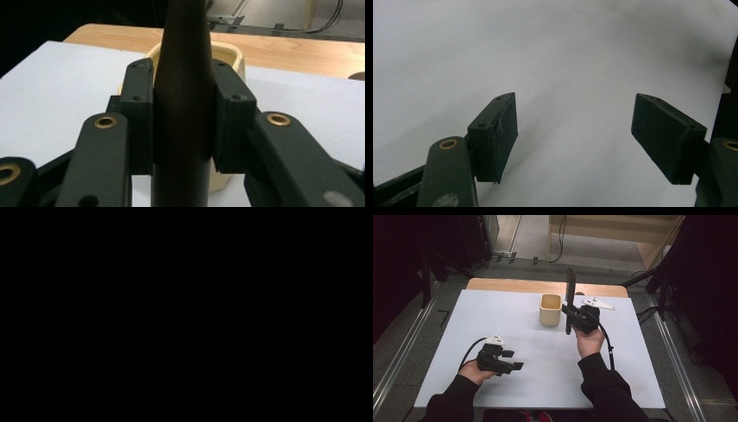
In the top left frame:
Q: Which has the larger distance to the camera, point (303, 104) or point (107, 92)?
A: point (107, 92)
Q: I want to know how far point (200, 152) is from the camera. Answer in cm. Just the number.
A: 8.9
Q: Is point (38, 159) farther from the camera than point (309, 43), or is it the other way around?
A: point (309, 43)
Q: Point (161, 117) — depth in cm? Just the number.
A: 8.7
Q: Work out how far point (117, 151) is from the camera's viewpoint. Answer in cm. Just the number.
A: 6.3
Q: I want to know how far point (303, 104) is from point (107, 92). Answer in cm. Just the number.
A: 25.0
